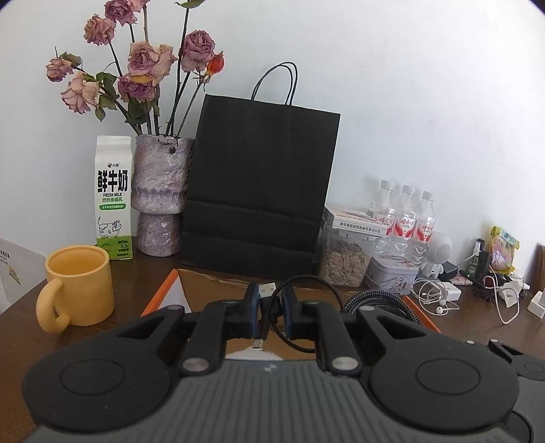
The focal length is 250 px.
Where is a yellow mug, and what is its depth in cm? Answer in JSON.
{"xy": [78, 288], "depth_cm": 22.7}
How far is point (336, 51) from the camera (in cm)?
46.8
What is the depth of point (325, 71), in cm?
48.3
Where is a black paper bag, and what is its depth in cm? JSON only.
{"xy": [262, 162], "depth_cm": 43.9}
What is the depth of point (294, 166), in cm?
43.8
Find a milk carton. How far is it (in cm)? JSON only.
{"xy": [114, 154], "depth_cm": 37.4}
